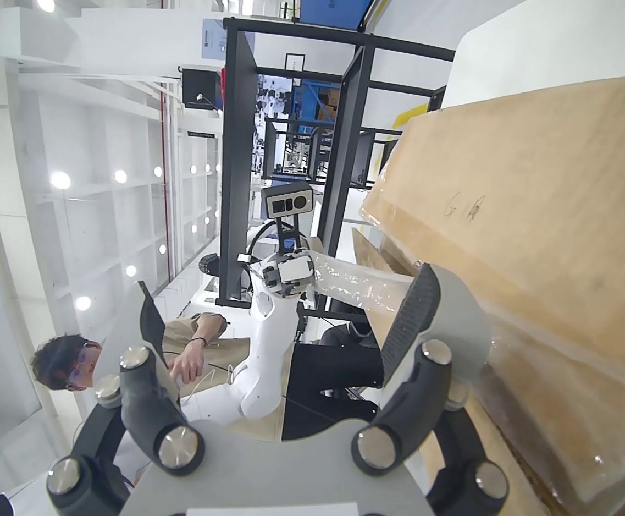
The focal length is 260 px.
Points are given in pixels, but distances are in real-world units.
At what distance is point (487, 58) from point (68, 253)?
4.639m

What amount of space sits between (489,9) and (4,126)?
12.822ft

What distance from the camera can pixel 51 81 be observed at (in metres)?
2.601

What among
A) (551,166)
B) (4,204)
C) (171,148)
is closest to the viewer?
(551,166)

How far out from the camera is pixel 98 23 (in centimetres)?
243.5

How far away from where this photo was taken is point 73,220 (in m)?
3.308

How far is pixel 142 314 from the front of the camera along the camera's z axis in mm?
92

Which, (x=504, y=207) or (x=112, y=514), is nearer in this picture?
(x=112, y=514)

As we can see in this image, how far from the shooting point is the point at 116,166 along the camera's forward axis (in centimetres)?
389.0

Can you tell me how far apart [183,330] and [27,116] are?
3.539 m

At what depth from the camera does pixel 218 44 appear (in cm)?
282.6

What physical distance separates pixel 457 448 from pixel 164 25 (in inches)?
156.92

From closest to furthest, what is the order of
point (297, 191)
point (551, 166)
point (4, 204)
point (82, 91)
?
point (551, 166) < point (297, 191) < point (4, 204) < point (82, 91)

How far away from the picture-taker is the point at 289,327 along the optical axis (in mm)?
492

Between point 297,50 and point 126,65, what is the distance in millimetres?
1943

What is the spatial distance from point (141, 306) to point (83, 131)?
4.664 meters

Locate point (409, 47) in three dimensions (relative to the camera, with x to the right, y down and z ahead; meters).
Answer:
(0.224, -0.479, 0.596)

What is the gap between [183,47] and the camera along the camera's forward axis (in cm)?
275.4

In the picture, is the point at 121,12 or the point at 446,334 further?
the point at 121,12

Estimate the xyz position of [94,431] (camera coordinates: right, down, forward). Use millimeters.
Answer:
(-57, 46, 64)

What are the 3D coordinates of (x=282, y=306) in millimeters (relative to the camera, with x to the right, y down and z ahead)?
(-53, 86, 451)

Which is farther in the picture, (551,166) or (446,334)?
(551,166)

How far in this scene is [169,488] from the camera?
0.050m
